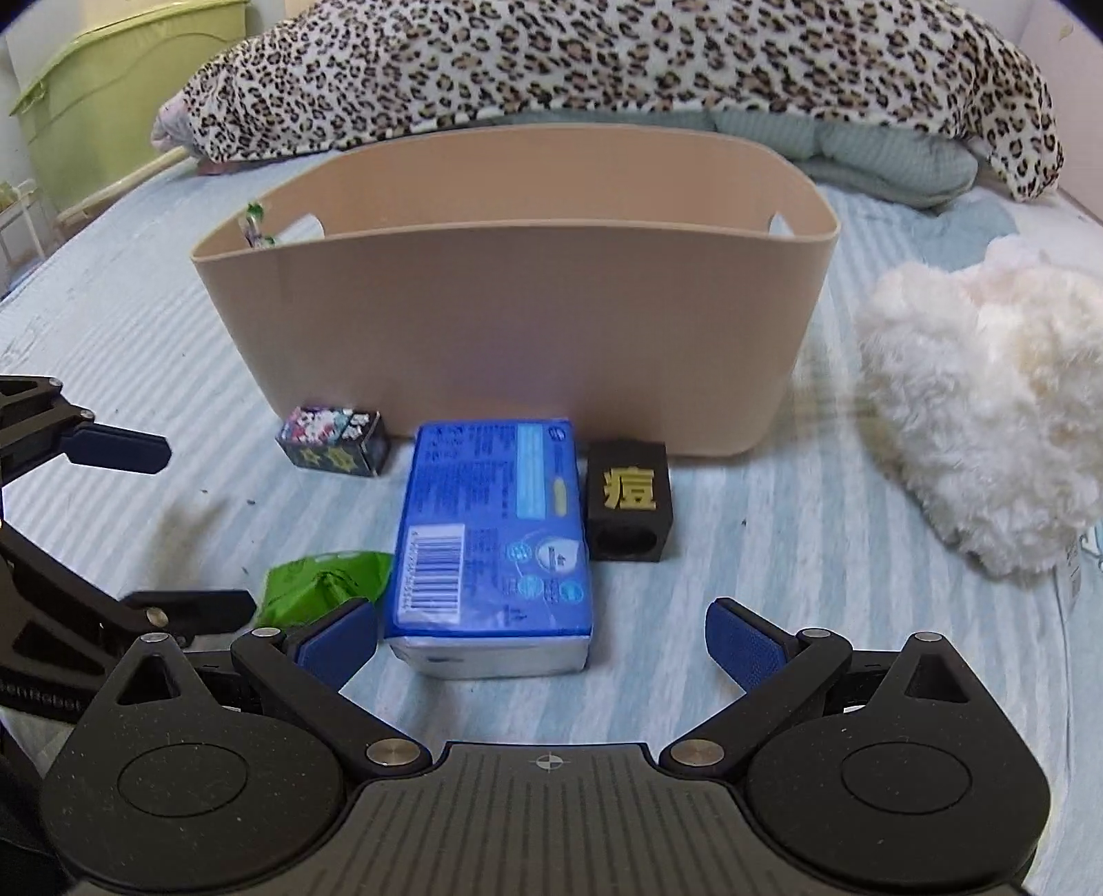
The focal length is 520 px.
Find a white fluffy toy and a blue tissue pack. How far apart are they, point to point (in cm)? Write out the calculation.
White fluffy toy: pixel (982, 365), depth ≈ 15.9 cm
Blue tissue pack: pixel (488, 592), depth ≈ 16.0 cm
Difference across the image ≈ 22.3 cm
Depth difference = 16.0 - 15.9 = 0.1 cm
Straight-line distance = √(difference across the image² + depth difference²) = √(22.3² + 0.1²) = 22.3 cm
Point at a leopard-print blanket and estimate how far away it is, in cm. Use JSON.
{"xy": [350, 73], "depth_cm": 54.2}
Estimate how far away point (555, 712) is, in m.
0.170
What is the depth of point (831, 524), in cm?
20.8
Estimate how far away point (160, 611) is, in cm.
11.8
